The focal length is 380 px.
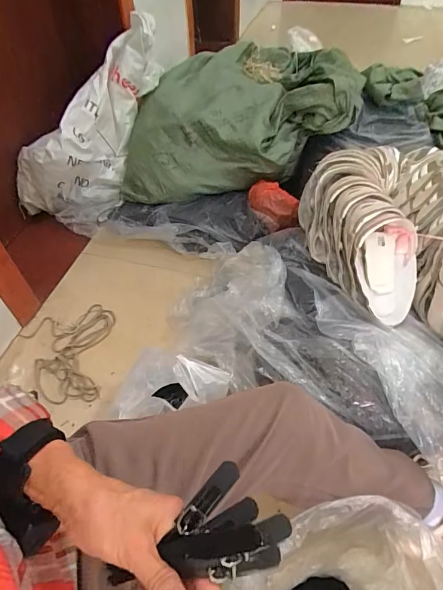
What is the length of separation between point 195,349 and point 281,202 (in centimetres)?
49.0

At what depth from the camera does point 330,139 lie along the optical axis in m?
1.17

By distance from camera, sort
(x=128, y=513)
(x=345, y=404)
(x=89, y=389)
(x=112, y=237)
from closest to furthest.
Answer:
(x=128, y=513)
(x=345, y=404)
(x=89, y=389)
(x=112, y=237)

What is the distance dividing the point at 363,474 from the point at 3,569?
44.5cm

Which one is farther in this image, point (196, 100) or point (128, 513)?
point (196, 100)

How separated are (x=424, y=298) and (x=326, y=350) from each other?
264mm

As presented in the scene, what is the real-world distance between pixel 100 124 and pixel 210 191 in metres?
0.41

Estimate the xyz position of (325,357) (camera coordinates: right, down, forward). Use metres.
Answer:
(0.198, 0.119, 0.716)

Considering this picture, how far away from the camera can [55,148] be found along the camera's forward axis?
3.681ft

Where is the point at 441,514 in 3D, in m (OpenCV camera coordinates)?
(0.365, 0.364, 0.624)

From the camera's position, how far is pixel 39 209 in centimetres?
125.9

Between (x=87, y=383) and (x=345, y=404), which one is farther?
(x=87, y=383)

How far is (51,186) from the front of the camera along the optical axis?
120.6 centimetres

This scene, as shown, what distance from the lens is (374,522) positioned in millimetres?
552

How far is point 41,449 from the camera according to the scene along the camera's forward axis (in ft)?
1.00

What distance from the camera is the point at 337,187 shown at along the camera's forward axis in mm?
817

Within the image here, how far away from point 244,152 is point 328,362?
67.3cm

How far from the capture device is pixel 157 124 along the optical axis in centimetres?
113.8

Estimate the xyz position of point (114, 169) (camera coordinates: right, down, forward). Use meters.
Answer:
(-0.353, -0.415, 1.242)

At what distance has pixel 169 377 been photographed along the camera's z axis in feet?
2.31

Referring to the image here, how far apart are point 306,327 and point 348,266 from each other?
157 millimetres

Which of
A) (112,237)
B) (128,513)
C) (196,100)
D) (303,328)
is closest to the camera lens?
(128,513)
